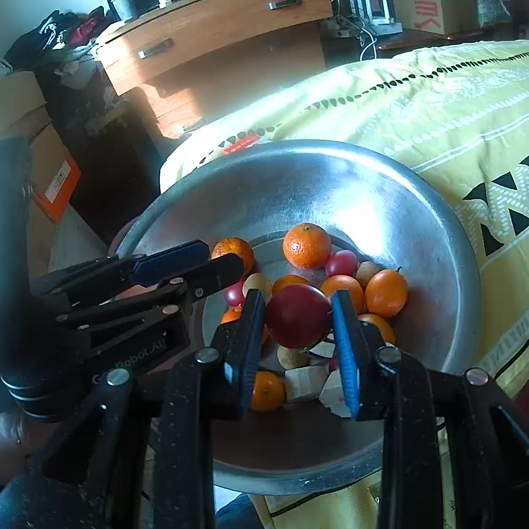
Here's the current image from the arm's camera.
required jaw opening for the smooth orange at (306, 243) - 4.4 centimetres
farther from camera (the red fruit at (298, 310) vs the metal bowl) - The metal bowl
d(the metal bowl at (375, 207), the smooth orange at (306, 243)) - 7.0 centimetres
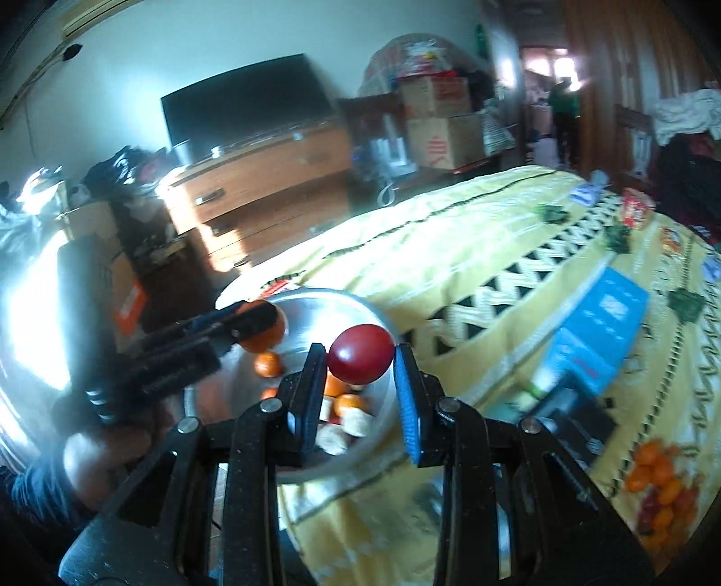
required jaw opening for the tomato at (359, 357) - 2.6 centimetres
farther from camera (the yellow quilt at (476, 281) vs the metal bowl) - The yellow quilt
d(the yellow quilt at (476, 281), the tomato at (359, 357)) - 45.6 centimetres
